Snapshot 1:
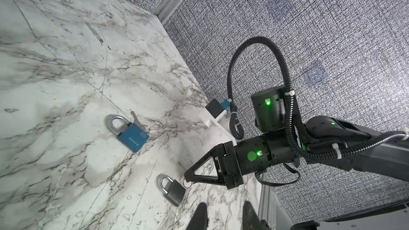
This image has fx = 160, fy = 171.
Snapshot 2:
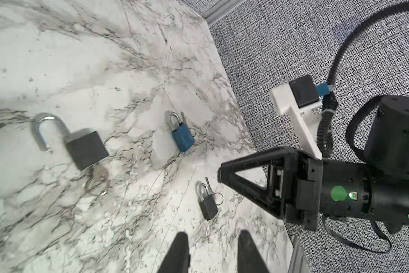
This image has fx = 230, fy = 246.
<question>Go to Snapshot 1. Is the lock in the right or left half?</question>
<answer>left</answer>
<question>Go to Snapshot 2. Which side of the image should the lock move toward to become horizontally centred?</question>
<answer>right</answer>
